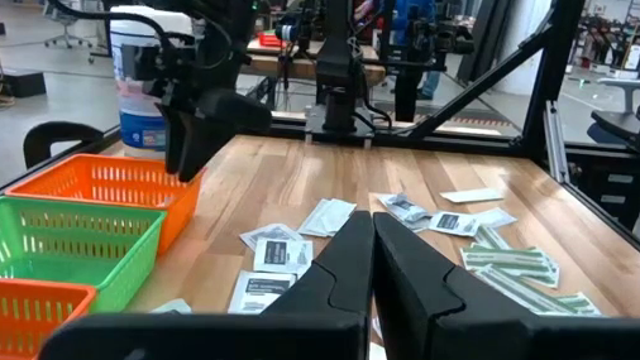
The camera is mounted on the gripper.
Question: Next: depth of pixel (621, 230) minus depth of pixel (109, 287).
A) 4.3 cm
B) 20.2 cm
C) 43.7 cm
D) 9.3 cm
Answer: B) 20.2 cm

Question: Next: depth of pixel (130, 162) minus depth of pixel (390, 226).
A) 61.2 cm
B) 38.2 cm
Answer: B) 38.2 cm

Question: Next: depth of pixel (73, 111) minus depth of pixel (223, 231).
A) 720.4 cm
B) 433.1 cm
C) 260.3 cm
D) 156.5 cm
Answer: C) 260.3 cm

